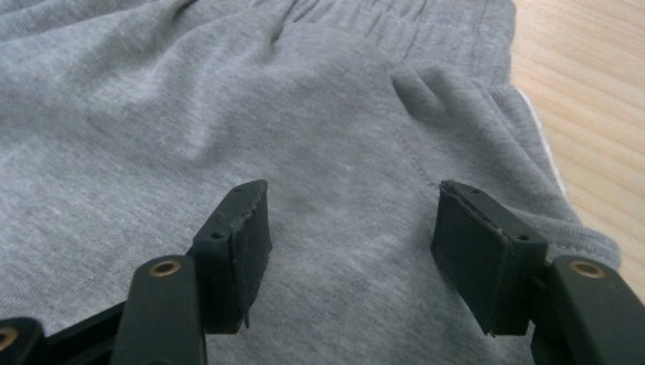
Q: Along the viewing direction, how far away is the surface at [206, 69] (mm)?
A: 133 mm
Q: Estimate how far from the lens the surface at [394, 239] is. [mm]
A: 94 mm
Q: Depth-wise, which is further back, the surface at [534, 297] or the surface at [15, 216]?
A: the surface at [15, 216]
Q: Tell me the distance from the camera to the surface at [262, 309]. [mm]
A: 87 mm
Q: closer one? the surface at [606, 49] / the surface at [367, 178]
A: the surface at [367, 178]
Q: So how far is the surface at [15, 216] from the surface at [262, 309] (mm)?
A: 81 mm
